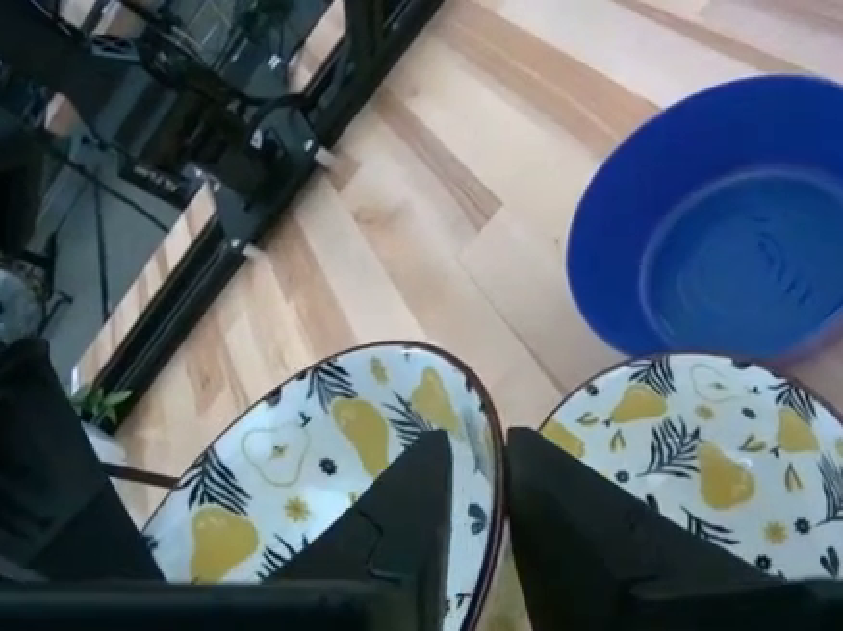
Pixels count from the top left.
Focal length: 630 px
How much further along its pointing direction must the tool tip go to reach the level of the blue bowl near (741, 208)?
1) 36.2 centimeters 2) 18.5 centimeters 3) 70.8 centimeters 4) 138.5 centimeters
2) 18.5 centimeters
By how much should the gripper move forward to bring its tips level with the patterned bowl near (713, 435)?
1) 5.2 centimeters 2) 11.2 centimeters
2) 11.2 centimeters
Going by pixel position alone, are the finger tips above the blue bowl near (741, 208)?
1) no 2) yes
1) no
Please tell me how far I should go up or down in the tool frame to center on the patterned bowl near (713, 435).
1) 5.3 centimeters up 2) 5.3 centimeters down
2) 5.3 centimeters down
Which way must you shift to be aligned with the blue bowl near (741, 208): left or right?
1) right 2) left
1) right
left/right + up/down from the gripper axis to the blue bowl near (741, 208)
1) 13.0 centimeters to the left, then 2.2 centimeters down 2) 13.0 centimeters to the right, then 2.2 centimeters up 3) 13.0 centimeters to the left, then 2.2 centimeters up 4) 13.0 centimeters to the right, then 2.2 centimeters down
2) 13.0 centimeters to the right, then 2.2 centimeters up
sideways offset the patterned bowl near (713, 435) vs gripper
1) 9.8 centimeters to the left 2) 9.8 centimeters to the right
2) 9.8 centimeters to the right
